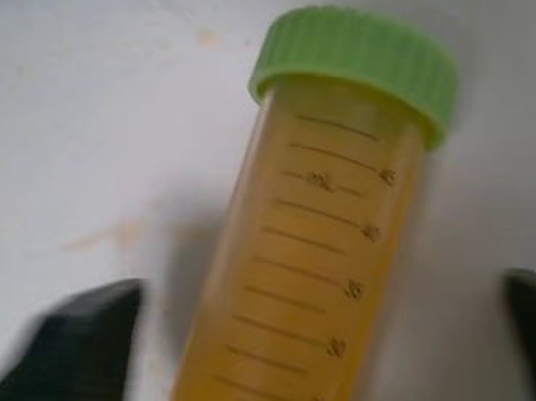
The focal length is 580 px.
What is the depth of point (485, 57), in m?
0.116
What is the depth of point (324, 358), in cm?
9.4
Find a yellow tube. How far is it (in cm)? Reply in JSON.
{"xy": [294, 372], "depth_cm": 9.2}
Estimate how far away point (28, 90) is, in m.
0.139
